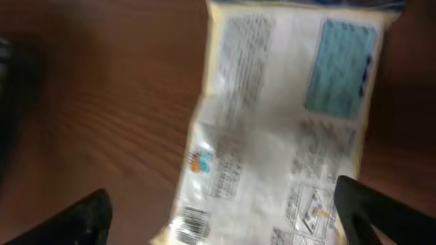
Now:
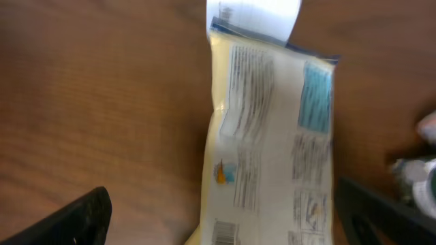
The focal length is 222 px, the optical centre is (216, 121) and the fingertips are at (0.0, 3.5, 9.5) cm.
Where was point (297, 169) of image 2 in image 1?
[298, 161]
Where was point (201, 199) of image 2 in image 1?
[178, 184]
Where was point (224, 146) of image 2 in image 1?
[202, 136]
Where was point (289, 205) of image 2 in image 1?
[282, 201]
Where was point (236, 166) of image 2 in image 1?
[212, 156]
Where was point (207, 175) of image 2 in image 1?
[183, 164]
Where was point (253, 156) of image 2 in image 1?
[237, 146]
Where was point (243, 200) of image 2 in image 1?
[219, 190]
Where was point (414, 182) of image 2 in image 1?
out of view
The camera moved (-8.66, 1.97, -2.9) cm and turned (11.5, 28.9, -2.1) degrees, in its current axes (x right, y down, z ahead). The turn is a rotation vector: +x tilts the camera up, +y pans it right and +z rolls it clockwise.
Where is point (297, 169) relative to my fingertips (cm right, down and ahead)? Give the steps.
Match in image 1: (298, 161)
Lens distortion: small
Corrected for the turn = (298, 161) rotated by (-11.5, -28.9, 2.1) degrees = (181, 208)
Disparity in x = 181 - 297 = -116 px
Pixels from centre = 181 - 216 = -35 px
Depth = (focal length * move right - pixels from centre * move ahead) / disparity = (222 * (-8.66) - (-35) * (-2.9)) / (-116) = (-1922.52 - 101.5) / (-116) = -2024.02 / (-116) = 17.4 cm
Right of the camera = (x - centre x) * depth / focal length = (297 - 216) * 17.4 / 222 = 6.3 cm
Down from the camera = (y - centre y) * depth / focal length = (169 - 121) * 17.4 / 222 = 3.8 cm
From the fingertips = (right, down, depth) - fingertips = (6.3, 3.8, 17.4) - (0.0, 3.5, 9.5) = (6.3, 0.3, 7.9) cm
Would the fingertips close on that exact spot? no
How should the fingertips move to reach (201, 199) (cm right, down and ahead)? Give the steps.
Match in image 1: (178, 184)
Lens distortion: small
Corrected for the turn = (178, 184) rotated by (-11.5, -28.9, 2.1) degrees = (21, 259)
Disparity in x = 21 - 201 = -180 px
Pixels from centre = 21 - 216 = -195 px
Depth = (focal length * move right - pixels from centre * move ahead) / disparity = (222 * (-8.66) - (-195) * (-2.9)) / (-180) = (-1922.52 - 565.5) / (-180) = -2488.02 / (-180) = 13.8 cm
Right of the camera = (x - centre x) * depth / focal length = (201 - 216) * 13.8 / 222 = -0.9 cm
Down from the camera = (y - centre y) * depth / focal length = (199 - 121) * 13.8 / 222 = 4.8 cm
From the fingertips = (right, down, depth) - fingertips = (-0.9, 4.8, 13.8) - (0.0, 3.5, 9.5) = (-0.9, 1.3, 4.3) cm
Would the fingertips close on that exact spot? no
